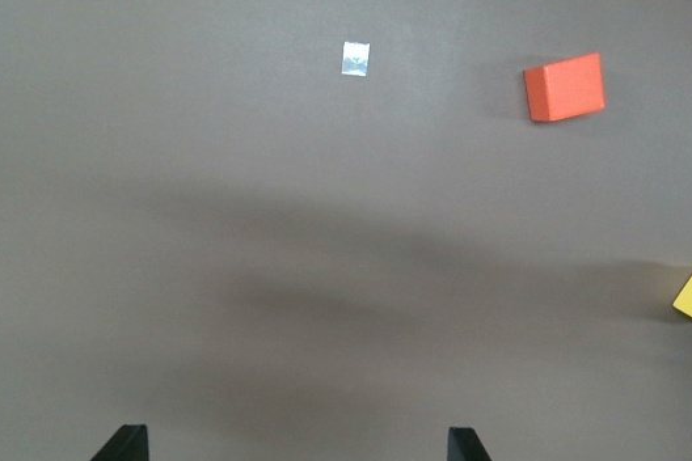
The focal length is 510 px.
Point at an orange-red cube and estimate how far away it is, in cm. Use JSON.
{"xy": [565, 89], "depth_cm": 44.7}
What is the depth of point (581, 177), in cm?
51.4
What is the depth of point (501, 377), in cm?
57.1
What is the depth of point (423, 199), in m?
0.52
